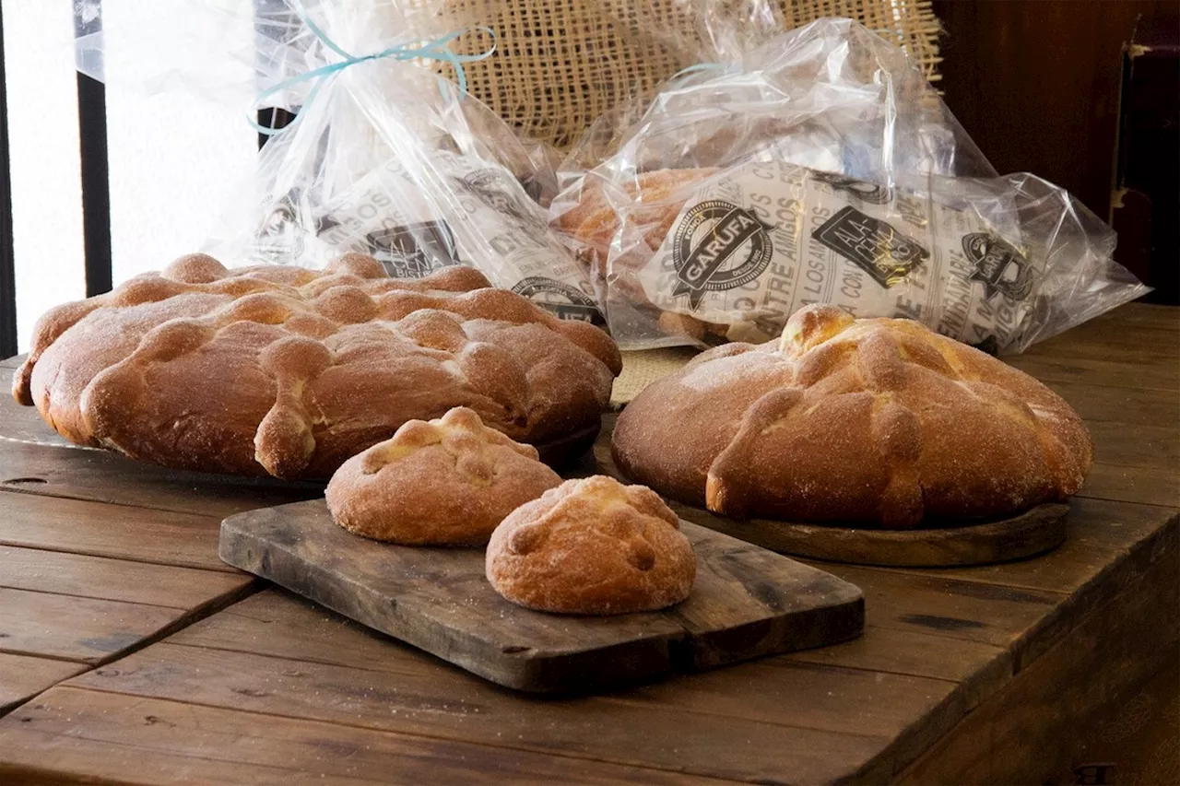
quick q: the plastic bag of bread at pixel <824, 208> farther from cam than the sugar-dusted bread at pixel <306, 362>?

Yes.

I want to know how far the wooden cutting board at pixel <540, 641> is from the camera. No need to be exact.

Roughly 3 ft.

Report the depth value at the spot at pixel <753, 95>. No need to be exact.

It's roughly 6 ft from the lens.

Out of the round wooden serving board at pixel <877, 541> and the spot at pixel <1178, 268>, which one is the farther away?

The more distant is the spot at pixel <1178, 268>.

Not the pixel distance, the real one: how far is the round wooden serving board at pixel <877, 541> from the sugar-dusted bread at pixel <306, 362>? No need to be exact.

My estimate is 1 ft.

